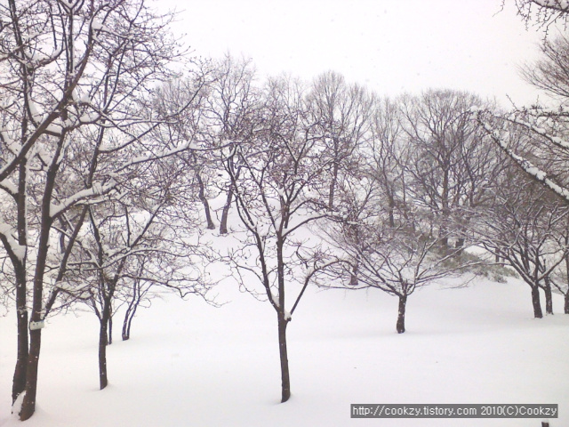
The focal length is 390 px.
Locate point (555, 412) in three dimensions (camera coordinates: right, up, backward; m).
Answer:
(3.64, -2.67, -5.25)

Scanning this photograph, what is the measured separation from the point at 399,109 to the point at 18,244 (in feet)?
77.7

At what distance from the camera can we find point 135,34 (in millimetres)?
5680

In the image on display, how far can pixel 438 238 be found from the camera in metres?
13.3

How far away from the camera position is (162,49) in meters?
6.17

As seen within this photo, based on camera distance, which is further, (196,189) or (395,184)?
(395,184)

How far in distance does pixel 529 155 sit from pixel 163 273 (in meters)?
14.6

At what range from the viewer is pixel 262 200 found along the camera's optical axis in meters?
7.12

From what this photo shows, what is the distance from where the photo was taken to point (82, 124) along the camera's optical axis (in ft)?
18.2

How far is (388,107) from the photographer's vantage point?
25484 mm

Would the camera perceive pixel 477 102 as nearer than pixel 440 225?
No

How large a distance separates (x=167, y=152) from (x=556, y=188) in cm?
535

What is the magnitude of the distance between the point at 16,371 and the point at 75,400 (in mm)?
1222

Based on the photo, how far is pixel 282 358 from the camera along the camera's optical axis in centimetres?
659

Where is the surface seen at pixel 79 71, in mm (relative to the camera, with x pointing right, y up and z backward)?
(-2655, 1838, -5055)

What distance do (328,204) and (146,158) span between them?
10.6 feet

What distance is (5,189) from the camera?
607cm

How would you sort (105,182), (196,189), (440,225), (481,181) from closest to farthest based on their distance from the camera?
(105,182), (196,189), (440,225), (481,181)

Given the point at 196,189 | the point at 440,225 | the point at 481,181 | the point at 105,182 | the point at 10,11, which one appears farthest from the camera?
the point at 481,181

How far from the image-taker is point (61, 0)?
193 inches

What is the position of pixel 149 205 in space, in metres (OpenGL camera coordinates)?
(-2.95, 0.17, -8.54)

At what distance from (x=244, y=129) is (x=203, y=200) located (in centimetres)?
244

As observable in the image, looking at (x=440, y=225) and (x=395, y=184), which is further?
(x=395, y=184)
